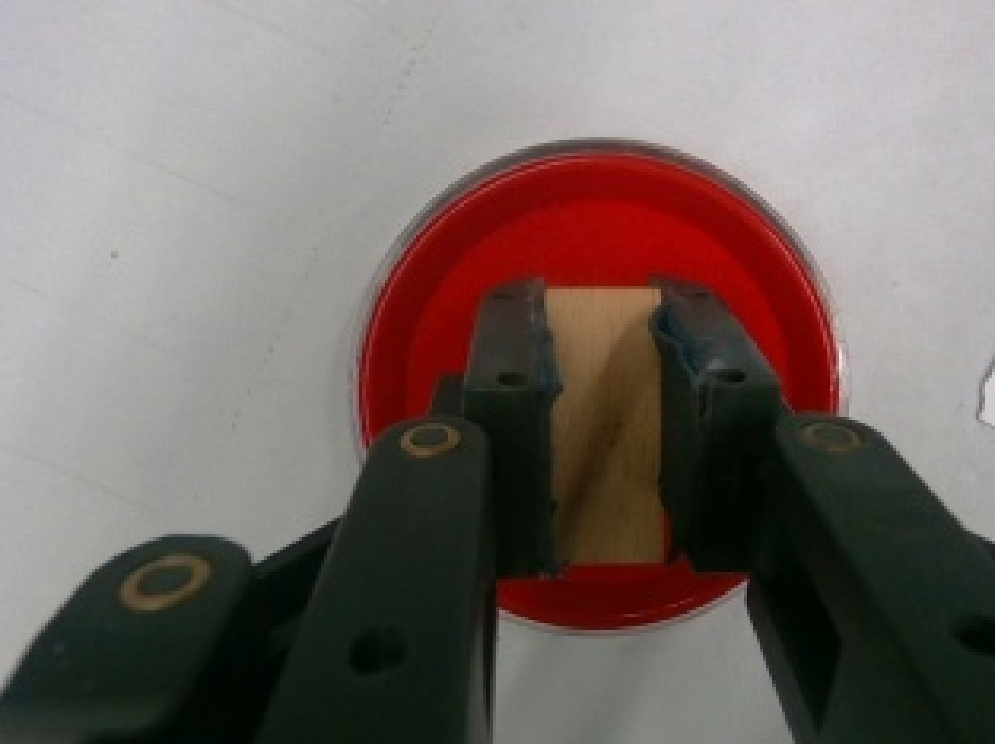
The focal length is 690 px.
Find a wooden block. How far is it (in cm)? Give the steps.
Pixel: (608, 430)
Edges: (603, 286), (611, 562)
Span in pixels = √((611 - 603)² + (562 - 286)²) = 276 px
Actual span ≈ 3.7 cm
Depth = focal length × actual span / span in pixels = 690 × 3.7 / 276 = 9.2 cm
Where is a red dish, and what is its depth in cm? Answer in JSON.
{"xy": [602, 214], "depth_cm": 10.7}
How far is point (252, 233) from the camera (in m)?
0.122
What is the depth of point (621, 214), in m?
0.107
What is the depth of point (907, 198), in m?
0.116
